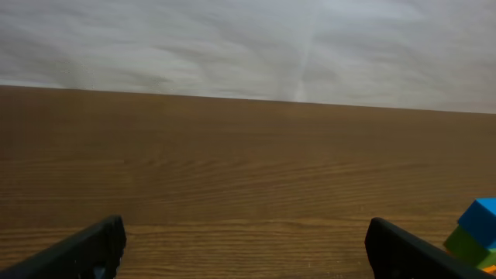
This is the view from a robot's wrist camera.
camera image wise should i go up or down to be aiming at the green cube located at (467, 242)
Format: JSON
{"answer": "down"}
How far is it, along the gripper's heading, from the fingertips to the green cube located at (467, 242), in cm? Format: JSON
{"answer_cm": 9.2}
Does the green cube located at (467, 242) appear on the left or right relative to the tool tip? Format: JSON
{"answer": "right"}
